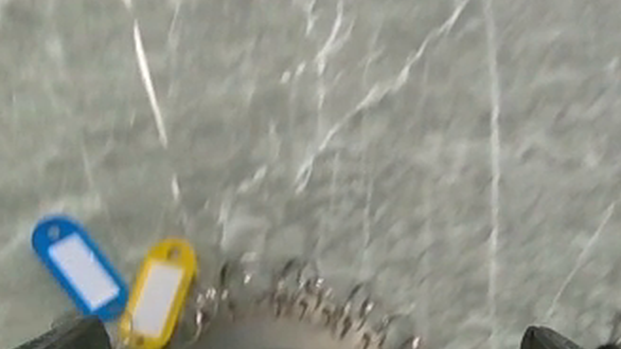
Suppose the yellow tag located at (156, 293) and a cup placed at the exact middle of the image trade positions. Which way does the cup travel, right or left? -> left
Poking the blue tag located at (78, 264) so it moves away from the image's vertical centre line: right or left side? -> right
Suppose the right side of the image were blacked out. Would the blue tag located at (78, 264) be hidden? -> no
